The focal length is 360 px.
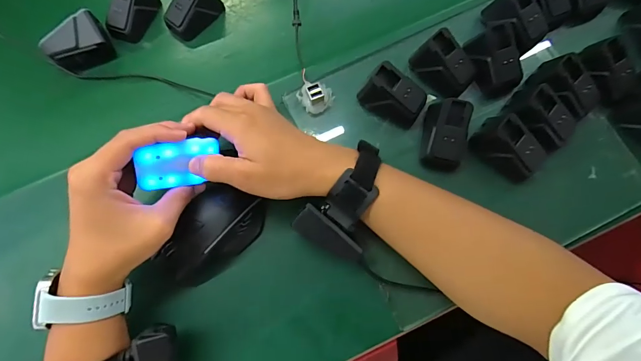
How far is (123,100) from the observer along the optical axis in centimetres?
42.7

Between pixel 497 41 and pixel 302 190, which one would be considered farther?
pixel 497 41

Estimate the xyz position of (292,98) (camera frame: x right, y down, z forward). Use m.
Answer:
(-0.031, -0.091, 0.402)

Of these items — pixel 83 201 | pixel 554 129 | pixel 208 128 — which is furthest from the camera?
pixel 554 129

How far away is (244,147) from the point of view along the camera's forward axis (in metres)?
0.304

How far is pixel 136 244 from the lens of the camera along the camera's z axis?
29.3 cm

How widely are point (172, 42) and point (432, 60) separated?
12.13 inches

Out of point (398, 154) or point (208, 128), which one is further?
point (398, 154)

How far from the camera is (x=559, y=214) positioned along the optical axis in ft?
1.198

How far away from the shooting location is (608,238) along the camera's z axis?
606mm

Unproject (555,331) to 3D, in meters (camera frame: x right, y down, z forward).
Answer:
(0.179, 0.115, 0.278)

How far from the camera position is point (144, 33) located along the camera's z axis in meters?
0.450

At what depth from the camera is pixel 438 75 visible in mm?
389

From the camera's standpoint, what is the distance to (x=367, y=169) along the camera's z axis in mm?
316

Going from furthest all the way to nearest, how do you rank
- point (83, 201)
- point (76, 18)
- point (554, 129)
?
point (76, 18), point (554, 129), point (83, 201)

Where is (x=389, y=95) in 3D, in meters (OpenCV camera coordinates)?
(0.069, -0.085, 0.365)

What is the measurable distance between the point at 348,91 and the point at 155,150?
211mm

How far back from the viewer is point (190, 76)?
1.416ft

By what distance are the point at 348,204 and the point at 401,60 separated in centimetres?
20.0

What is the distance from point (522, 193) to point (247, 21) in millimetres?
369

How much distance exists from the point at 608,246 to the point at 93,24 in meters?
0.814

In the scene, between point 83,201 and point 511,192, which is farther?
point 511,192

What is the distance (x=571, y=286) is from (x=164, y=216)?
326 millimetres
